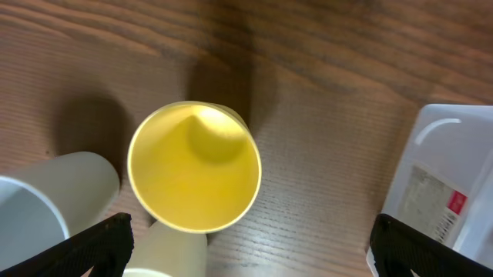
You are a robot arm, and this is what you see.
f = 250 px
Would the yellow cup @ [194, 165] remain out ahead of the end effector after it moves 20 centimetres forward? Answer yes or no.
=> no
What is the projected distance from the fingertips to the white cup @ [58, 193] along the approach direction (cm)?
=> around 5.2 centimetres
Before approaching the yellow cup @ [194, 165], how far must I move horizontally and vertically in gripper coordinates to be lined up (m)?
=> left by 0.044 metres, down by 0.039 metres
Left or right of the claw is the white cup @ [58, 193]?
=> left
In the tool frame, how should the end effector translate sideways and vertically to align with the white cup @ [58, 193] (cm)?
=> left by 11.6 centimetres, down by 2.6 centimetres
